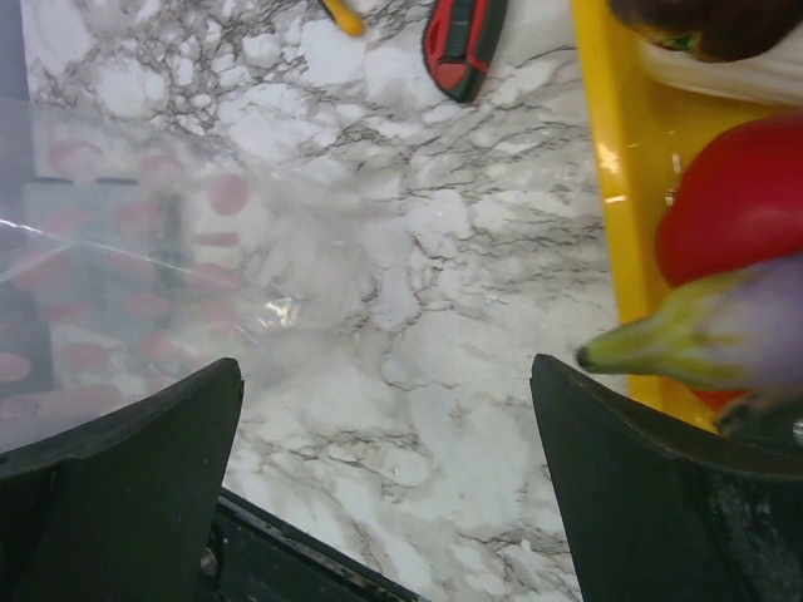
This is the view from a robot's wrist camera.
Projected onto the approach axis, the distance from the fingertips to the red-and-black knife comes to 7 inches.
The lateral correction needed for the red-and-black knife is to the right.
